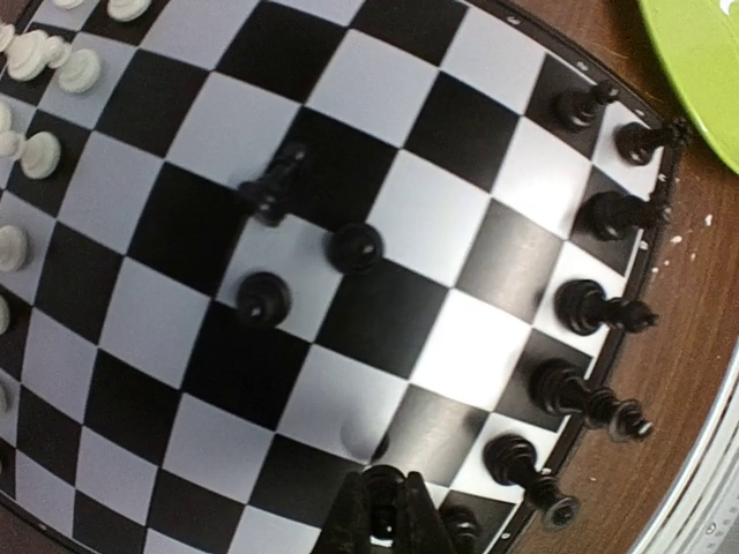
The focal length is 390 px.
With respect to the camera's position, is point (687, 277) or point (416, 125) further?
point (687, 277)

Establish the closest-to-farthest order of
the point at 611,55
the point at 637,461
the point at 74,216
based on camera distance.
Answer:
the point at 74,216 → the point at 611,55 → the point at 637,461

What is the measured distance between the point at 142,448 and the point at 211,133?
0.104 m

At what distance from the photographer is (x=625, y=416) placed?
86mm

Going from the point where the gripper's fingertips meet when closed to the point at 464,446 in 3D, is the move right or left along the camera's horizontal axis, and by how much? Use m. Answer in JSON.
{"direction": "right", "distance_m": 0.027}

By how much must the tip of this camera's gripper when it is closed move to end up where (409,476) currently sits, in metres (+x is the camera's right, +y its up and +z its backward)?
(0.006, 0.007, 0.005)

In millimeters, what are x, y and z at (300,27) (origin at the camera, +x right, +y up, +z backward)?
(-25, 83, -103)

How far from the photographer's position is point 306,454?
0.114 m

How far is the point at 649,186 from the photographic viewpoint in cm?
12.5

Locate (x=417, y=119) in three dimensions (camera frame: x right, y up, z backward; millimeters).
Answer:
(11, 51, -111)

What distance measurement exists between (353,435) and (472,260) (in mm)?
66

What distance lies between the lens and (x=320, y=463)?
0.378 ft

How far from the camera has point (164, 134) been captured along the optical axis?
100mm

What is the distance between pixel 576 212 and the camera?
0.121 m

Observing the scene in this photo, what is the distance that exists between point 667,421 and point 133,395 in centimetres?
23.9

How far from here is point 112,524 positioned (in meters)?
0.107

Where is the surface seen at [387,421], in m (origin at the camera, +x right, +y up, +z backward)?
(0.002, -0.042, -0.117)

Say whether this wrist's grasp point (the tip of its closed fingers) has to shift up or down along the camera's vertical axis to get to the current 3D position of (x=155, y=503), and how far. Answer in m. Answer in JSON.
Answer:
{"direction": "down", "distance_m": 0.024}

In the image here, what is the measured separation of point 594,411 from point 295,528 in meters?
0.105

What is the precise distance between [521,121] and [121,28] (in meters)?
0.142

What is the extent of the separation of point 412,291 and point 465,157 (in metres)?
0.045

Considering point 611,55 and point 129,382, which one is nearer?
point 129,382

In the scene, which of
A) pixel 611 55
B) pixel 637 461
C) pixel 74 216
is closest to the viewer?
pixel 74 216

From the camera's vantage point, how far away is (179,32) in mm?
97

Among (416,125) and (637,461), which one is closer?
(416,125)

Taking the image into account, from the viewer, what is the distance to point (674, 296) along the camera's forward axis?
0.495 ft

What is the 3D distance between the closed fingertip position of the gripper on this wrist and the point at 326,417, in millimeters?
31
